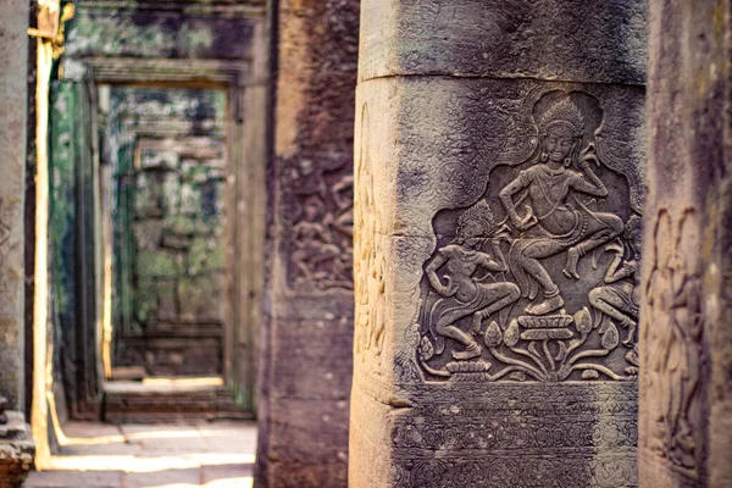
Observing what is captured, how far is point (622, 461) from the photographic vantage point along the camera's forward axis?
13.9ft

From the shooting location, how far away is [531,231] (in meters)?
4.17

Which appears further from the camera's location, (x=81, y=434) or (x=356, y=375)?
(x=81, y=434)

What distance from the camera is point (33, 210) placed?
6.53m

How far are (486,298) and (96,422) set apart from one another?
5.81 meters

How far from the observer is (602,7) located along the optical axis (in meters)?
4.19

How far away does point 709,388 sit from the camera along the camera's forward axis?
2650mm

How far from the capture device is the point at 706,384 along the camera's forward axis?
105 inches

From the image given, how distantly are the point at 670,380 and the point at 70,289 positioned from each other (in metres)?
6.85

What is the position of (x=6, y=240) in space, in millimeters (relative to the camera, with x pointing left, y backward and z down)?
(1767, -6363, -15)

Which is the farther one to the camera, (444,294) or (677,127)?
(444,294)

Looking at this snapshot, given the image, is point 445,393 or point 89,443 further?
point 89,443

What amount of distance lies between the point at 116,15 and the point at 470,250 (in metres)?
5.67

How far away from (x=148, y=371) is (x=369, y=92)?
35.2ft

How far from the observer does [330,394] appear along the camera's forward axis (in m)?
6.29

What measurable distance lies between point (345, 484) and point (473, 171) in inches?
103

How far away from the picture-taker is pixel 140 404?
31.6 ft

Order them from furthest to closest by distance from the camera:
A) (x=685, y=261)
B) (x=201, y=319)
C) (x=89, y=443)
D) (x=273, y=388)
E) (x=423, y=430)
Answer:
(x=201, y=319) > (x=89, y=443) > (x=273, y=388) > (x=423, y=430) > (x=685, y=261)

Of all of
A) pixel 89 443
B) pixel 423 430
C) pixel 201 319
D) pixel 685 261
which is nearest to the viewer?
pixel 685 261

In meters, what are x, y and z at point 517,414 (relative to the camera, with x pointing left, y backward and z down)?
(-0.49, -4.14, 0.54)

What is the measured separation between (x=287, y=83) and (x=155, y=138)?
815 centimetres

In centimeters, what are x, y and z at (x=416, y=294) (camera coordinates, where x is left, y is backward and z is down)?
(-16, -403, 16)

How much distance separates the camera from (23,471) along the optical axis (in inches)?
231
